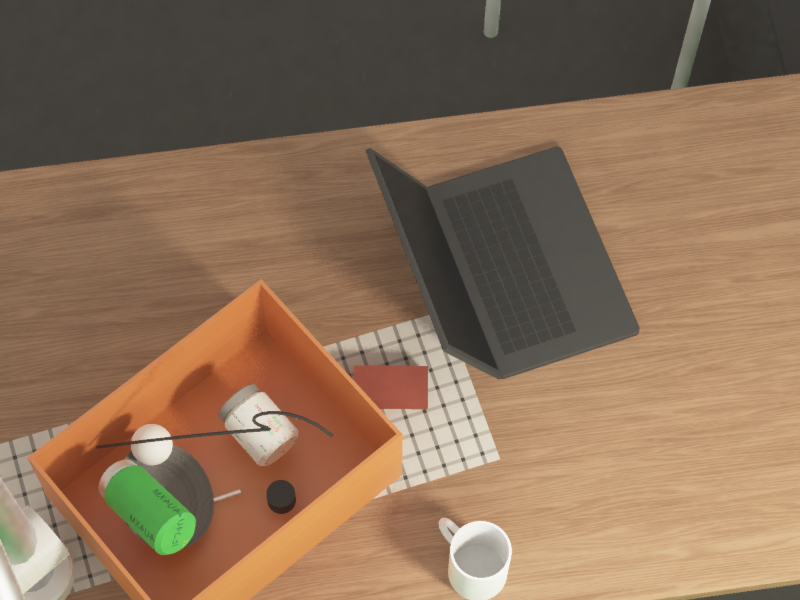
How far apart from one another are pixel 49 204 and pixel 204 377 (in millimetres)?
374

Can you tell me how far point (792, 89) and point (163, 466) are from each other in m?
1.129

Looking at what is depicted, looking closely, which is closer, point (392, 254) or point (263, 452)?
point (263, 452)

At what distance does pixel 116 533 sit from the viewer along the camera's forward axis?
9.057 ft

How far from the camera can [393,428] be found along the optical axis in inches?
104.28

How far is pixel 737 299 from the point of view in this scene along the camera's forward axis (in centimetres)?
291.4

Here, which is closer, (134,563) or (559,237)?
(134,563)

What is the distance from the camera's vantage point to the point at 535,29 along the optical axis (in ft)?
12.581

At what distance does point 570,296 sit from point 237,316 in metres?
0.498

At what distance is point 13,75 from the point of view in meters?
3.786

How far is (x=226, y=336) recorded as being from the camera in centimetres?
278.8

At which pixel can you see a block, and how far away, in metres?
[394, 385], 2.817 metres

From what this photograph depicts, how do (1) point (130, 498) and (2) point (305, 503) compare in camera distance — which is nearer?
(1) point (130, 498)

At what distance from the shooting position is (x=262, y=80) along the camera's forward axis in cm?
378.5

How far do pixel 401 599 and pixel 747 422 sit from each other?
0.560 m

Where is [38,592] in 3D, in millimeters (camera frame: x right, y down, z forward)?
(-492, 398, 2693)

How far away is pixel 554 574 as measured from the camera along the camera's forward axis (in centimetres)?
274.5

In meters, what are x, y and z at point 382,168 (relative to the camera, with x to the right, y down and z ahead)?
(-0.025, -0.186, 2.802)

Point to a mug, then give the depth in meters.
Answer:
(477, 558), 2.749 meters
